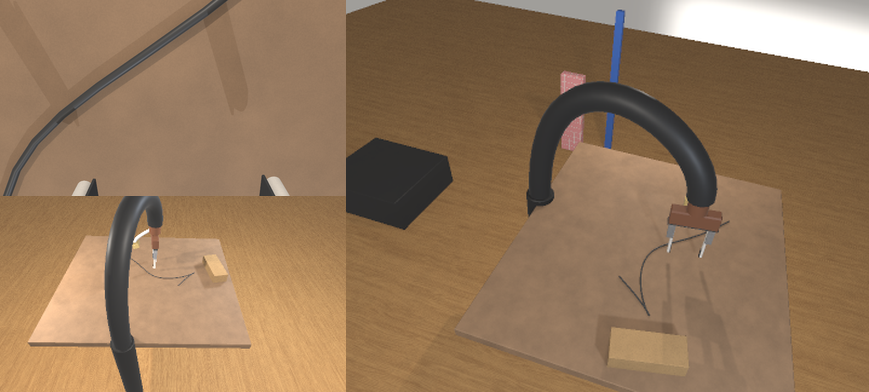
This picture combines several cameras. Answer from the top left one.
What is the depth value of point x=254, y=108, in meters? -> The distance from the camera to point x=254, y=108 is 0.14 meters.
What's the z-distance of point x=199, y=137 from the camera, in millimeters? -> The camera sees point x=199, y=137 at a depth of 143 millimeters.
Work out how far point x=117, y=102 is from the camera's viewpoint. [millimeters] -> From where the picture was taken, point x=117, y=102 is about 136 millimeters away.
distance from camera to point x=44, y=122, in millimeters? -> Point x=44, y=122 appears at a camera distance of 138 millimeters.
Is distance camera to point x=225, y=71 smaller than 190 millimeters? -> yes
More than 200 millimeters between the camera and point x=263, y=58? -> no
